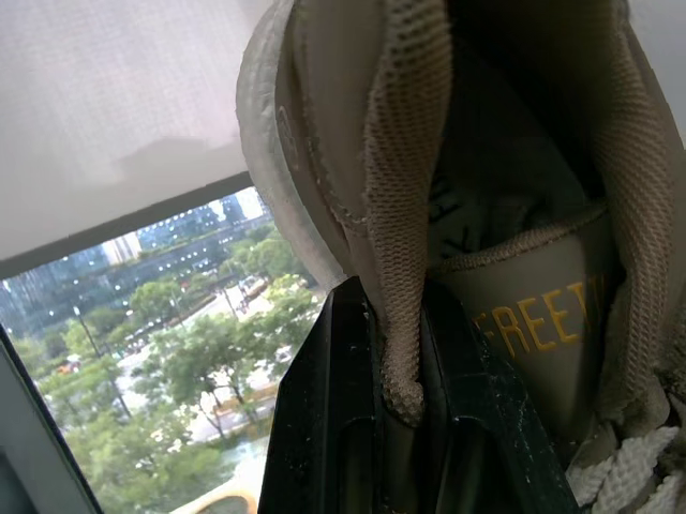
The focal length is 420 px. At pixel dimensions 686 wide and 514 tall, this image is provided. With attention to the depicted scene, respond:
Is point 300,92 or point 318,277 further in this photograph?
point 318,277

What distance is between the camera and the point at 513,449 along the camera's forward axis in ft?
0.19

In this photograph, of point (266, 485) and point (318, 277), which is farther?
point (318, 277)

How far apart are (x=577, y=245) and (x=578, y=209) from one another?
2.2 cm

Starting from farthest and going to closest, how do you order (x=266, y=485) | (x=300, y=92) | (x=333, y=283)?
1. (x=333, y=283)
2. (x=300, y=92)
3. (x=266, y=485)

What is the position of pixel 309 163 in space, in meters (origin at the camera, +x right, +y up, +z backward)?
(-0.007, 0.020, -0.087)

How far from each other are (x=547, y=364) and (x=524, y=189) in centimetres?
4.3

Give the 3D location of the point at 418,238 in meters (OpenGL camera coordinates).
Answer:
(0.012, 0.003, -0.067)

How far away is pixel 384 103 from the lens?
0.06 meters

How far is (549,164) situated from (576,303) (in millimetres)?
35

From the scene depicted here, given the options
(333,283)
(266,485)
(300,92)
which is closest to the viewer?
(266,485)

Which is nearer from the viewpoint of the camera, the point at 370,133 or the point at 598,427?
the point at 370,133

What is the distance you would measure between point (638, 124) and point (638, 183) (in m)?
0.01

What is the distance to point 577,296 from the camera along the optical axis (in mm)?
75

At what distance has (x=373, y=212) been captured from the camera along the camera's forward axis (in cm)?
6.3

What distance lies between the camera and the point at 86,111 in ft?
1.61

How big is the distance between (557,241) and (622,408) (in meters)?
0.03

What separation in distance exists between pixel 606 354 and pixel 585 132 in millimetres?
41

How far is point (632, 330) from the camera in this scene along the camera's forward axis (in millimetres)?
72

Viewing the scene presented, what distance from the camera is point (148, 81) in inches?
19.58

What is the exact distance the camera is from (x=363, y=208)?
0.06 metres

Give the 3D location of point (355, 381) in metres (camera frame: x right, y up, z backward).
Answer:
(0.002, -0.018, -0.063)

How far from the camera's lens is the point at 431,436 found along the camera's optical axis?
67 mm
